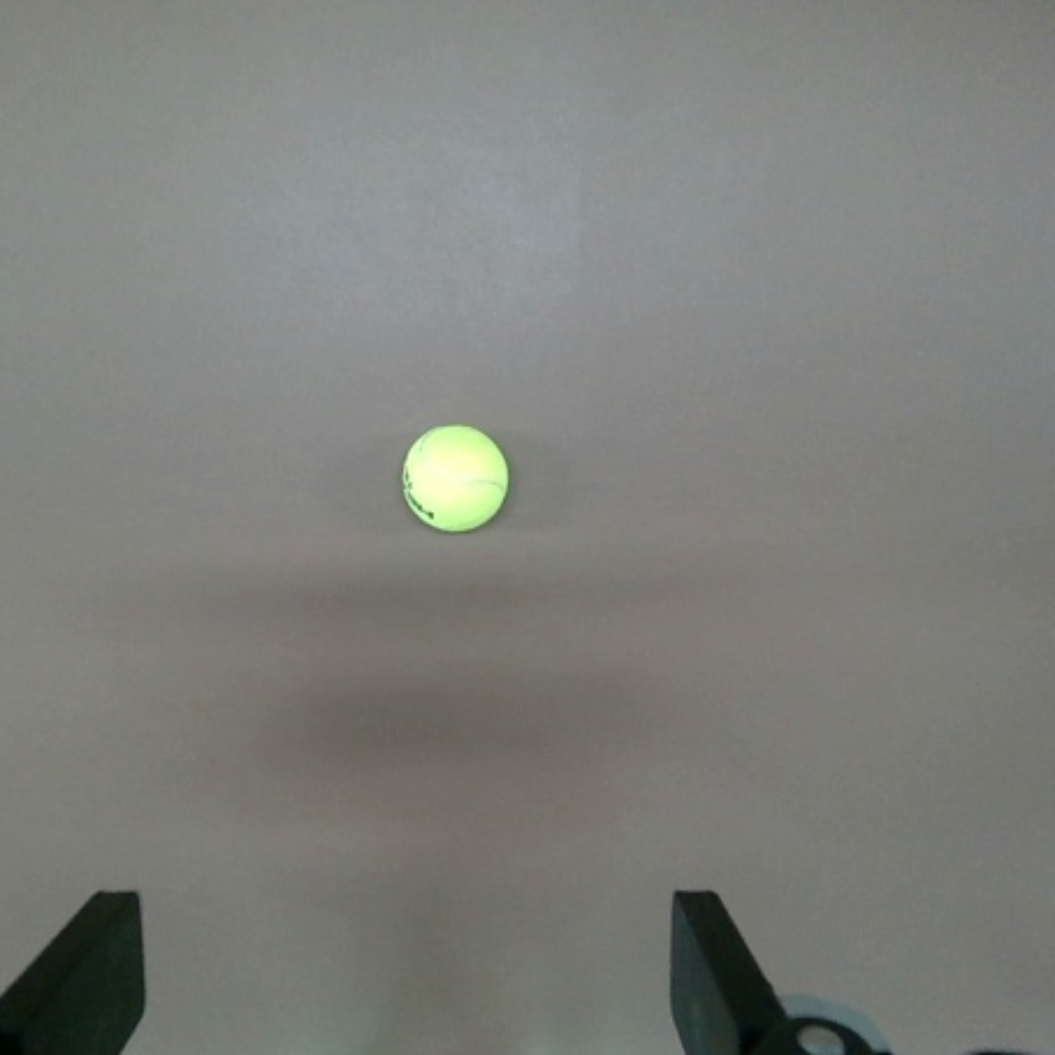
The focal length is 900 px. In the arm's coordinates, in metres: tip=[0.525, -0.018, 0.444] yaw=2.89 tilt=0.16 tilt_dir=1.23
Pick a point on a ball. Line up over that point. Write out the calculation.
Ball: at (453, 476)
Spot straight below the gripper: (458, 510)
Gap right in the picture ≈ -0.003 m
Gap up in the picture ≈ 0.022 m
Picture right, in the arm's axes = (cos(yaw), sin(yaw)) = (cos(2.89), sin(2.89)) = (-0.969, 0.249)
Picture up, in the arm's axes = (-sin(yaw), cos(yaw)) = (-0.249, -0.969)
Move = gap right × picture right + gap up × picture up = -0.003 × (-0.969, 0.249) + 0.022 × (-0.249, -0.969) = (-0.003, -0.022) m
Goal = tip + move = (0.525, -0.018) + (-0.003, -0.022) = (0.522, -0.040) m
Distance to move = √((-0.003)² + (-0.022)²) = 0.022 m
Lined up to begin with (within 0.02 m)? 0.022 ≥ 0.02, so no
